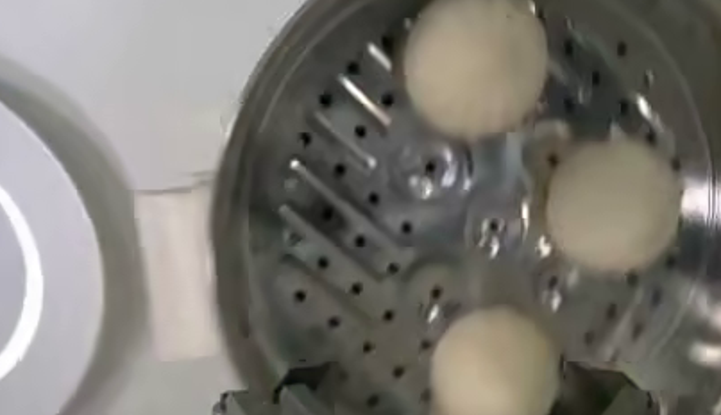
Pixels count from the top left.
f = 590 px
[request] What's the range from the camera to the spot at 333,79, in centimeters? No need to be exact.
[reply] 32 cm
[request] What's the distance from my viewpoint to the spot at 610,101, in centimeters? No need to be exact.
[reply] 33 cm
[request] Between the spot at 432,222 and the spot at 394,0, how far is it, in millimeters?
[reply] 121 mm
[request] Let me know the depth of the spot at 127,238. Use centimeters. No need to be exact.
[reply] 47 cm
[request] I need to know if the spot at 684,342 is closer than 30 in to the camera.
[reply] yes
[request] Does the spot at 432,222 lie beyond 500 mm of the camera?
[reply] no
